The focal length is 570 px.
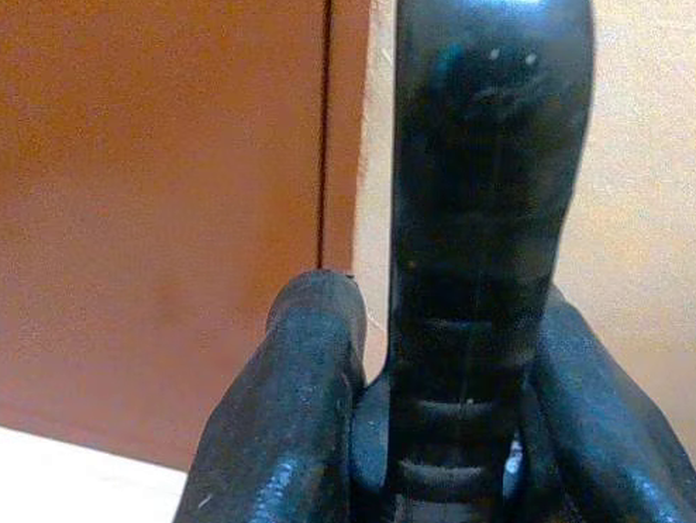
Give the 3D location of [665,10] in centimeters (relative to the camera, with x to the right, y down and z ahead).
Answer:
(21.4, -16.9, 36.8)

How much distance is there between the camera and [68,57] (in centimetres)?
51.6

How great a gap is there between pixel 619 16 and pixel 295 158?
283 millimetres

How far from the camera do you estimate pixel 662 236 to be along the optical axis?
474 mm

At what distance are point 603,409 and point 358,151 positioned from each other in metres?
0.455

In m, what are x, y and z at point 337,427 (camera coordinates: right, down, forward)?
(-0.001, 0.018, 0.063)

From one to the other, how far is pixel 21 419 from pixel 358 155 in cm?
72.9

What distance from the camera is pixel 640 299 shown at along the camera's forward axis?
51.6 centimetres

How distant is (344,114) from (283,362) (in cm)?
44.1

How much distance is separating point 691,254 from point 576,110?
509mm

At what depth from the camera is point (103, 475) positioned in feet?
3.056

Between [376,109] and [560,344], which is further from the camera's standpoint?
[376,109]

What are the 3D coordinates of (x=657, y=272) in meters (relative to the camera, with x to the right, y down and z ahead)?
(0.279, 0.010, 0.496)

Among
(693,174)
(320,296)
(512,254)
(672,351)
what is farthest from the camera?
(672,351)

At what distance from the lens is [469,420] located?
0.061 meters

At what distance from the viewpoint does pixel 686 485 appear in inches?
2.15

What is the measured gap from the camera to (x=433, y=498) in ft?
0.217

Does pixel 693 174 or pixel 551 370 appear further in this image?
pixel 693 174

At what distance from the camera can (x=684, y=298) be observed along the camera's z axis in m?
0.506

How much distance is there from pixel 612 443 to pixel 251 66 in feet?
1.539

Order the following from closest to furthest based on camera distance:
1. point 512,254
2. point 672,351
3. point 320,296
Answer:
point 512,254
point 320,296
point 672,351

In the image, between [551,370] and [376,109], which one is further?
[376,109]

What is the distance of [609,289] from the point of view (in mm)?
518
